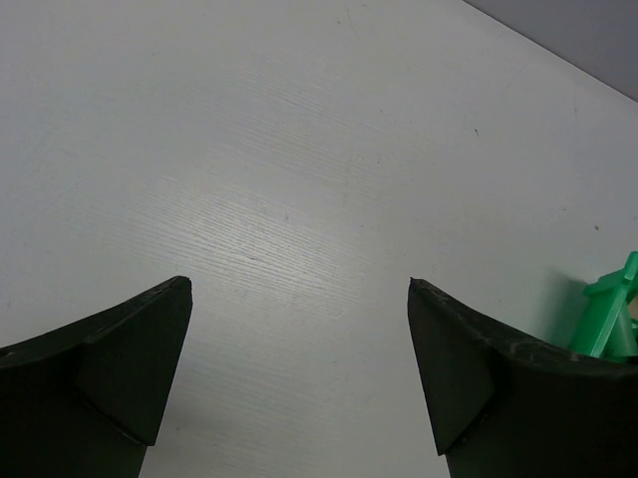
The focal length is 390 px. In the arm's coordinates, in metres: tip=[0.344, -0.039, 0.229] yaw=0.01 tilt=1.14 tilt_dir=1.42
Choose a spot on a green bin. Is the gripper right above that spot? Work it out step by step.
Green bin: pixel (608, 314)
Where the gripper would land: (227, 312)
Error right in the image: about 0.358 m
Error up in the image: about 0.001 m
Image right, in the arm's axes = (cos(yaw), sin(yaw)) = (cos(0.01), sin(0.01)) = (1.000, 0.010)
Image up, in the arm's axes = (-sin(yaw), cos(yaw)) = (-0.010, 1.000)
Move = error right * image right + error up * image up = 0.358 * (1.000, 0.010) + 0.001 * (-0.010, 1.000) = (0.358, 0.005) m
Target = tip + move = (0.344, -0.039) + (0.358, 0.005) = (0.702, -0.034) m
Length of the move = sqrt(0.358^2 + 0.005^2) = 0.358 m
Lined up (within 0.02 m)? 0.358 >= 0.02, so no
